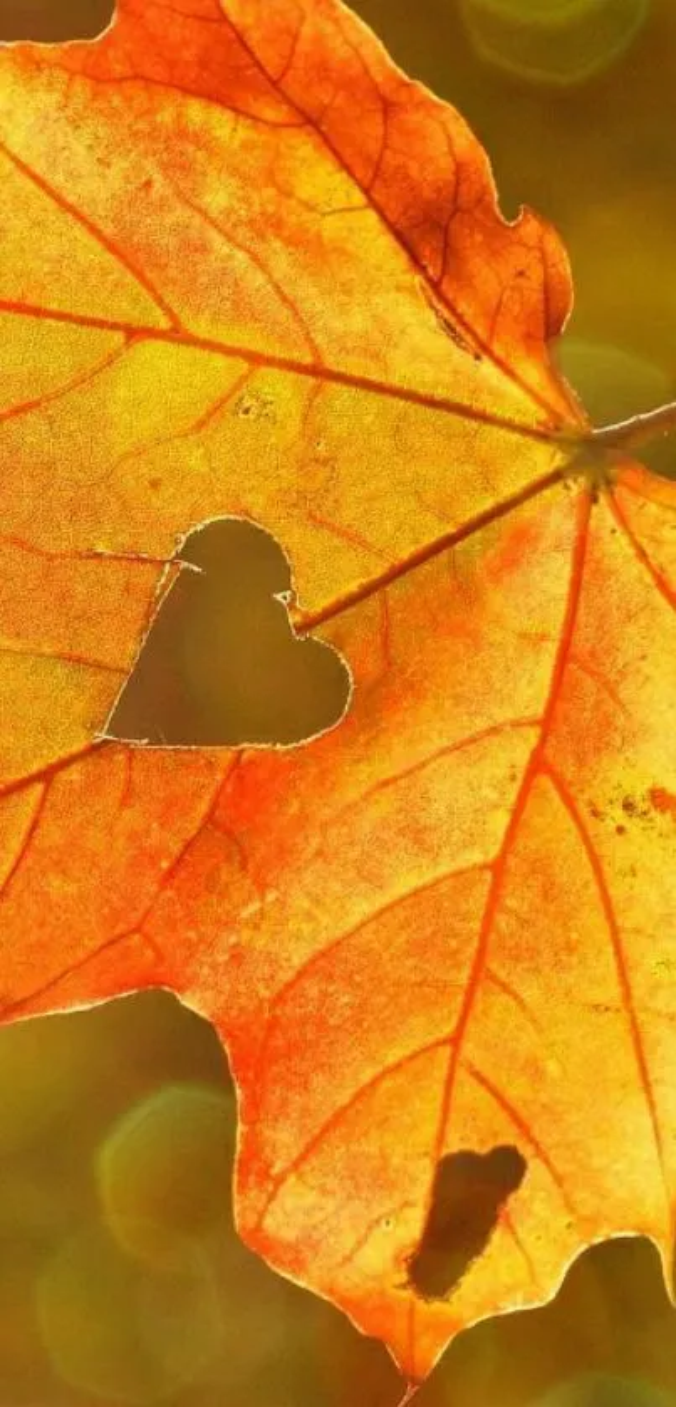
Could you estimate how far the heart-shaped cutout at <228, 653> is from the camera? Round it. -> Looks like 15 cm.
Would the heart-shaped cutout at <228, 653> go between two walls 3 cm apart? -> yes
